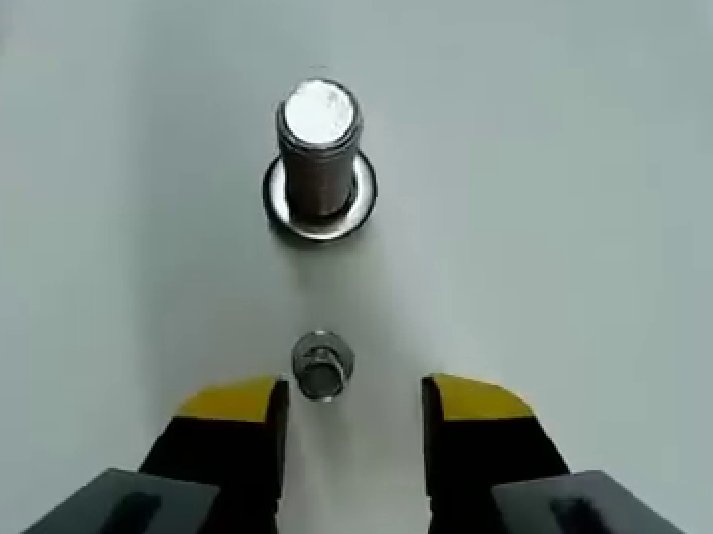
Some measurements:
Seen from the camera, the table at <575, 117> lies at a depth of 16.9 centimeters.
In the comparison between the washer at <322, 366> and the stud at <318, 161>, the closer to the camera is the stud.
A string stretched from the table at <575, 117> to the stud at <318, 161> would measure 14.1 centimeters.
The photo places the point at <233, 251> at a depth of 14.8 centimeters.
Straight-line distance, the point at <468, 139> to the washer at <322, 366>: 10.4 centimeters.
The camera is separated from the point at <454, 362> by 14.8 centimeters.
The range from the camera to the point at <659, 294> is 15.9 centimeters.
